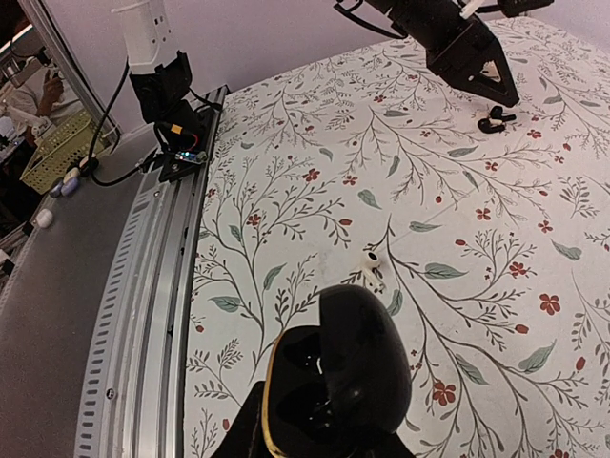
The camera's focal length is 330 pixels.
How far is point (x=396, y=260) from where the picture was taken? 24.2 centimetres
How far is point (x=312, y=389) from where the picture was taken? 7.4 centimetres
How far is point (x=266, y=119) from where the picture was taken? 46.5 centimetres
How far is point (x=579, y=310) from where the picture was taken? 16.1 centimetres
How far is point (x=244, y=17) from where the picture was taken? 54.7 centimetres
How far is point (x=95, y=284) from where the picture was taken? 34.3 centimetres
